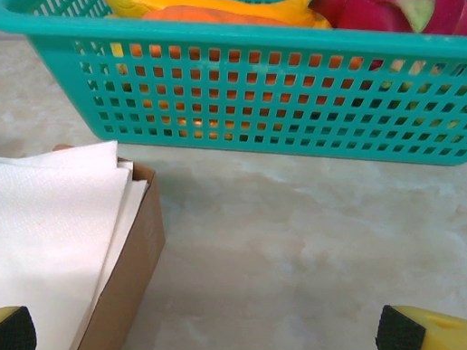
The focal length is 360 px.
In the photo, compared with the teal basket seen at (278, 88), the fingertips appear lower.
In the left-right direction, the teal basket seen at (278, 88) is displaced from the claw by 0.042 m right.
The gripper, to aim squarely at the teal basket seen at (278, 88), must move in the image up.
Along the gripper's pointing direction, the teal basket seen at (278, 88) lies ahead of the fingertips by 0.141 m.
